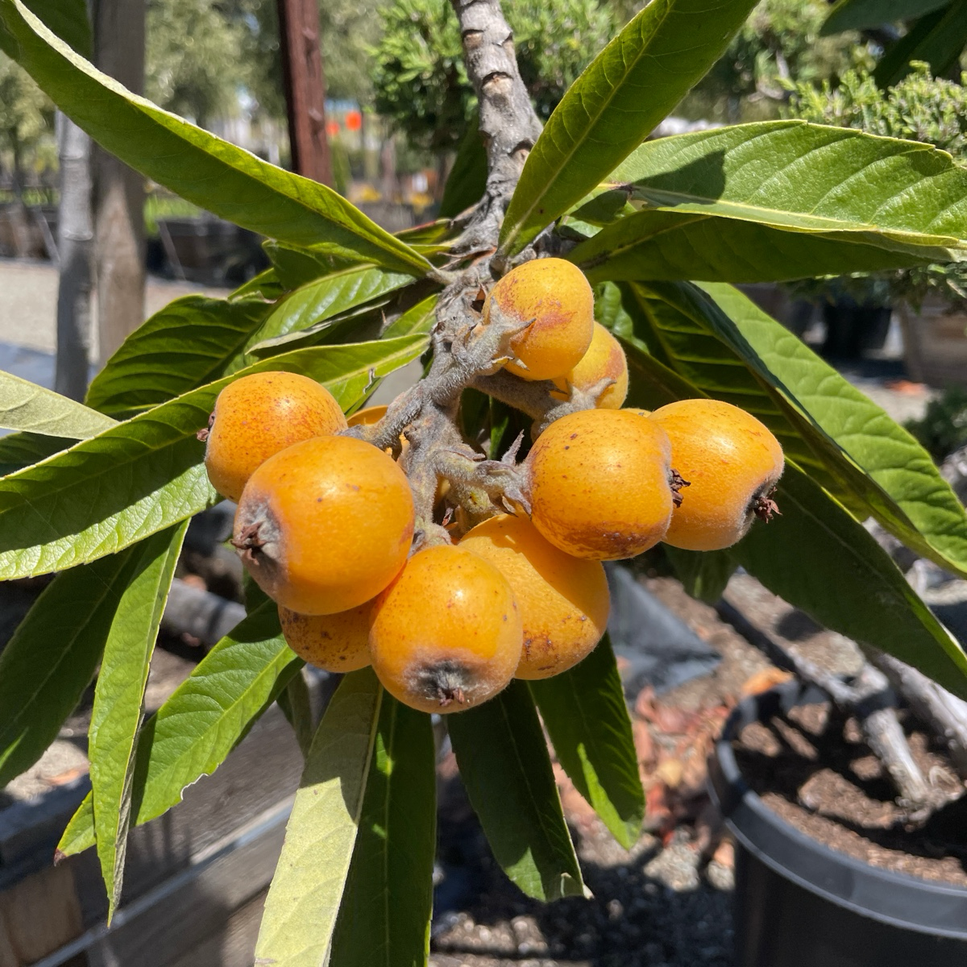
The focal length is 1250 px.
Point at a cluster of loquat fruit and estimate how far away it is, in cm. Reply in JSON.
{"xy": [499, 558], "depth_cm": 29.2}
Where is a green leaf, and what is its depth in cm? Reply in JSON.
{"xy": [126, 698], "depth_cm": 32.9}
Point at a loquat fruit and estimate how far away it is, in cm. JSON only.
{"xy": [325, 523], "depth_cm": 26.2}
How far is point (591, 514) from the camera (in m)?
0.276
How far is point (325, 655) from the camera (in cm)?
29.6
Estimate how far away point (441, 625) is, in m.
0.269
